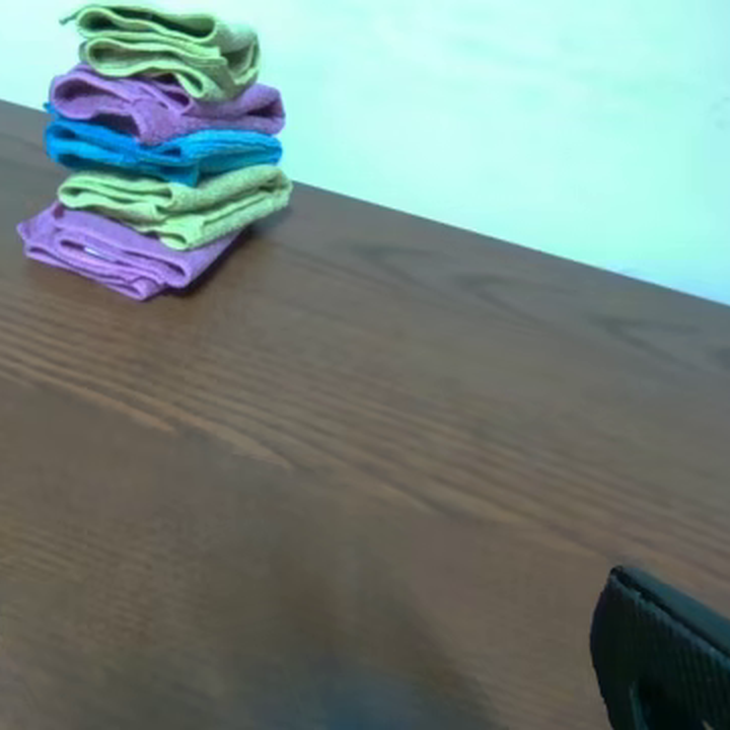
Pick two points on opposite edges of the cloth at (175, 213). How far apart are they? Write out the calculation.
Physical size: about 4.0 cm
Edge pixels: (175, 182), (177, 247)
Size in pixels = sqrt((177 - 175)^2 + (247 - 182)^2) = 65 px
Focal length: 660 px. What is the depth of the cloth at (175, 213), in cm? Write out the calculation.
Distance = focal length * physical size / size in pixels = 660 * 4.0 / 65 = 40.6 cm
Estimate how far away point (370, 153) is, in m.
0.600
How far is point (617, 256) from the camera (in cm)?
60.0
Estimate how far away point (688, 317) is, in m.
0.551
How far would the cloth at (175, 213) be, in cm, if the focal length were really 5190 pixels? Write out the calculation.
Distance = focal length * physical size / size in pixels = 5190 * 4.0 / 65 = 319.4 cm
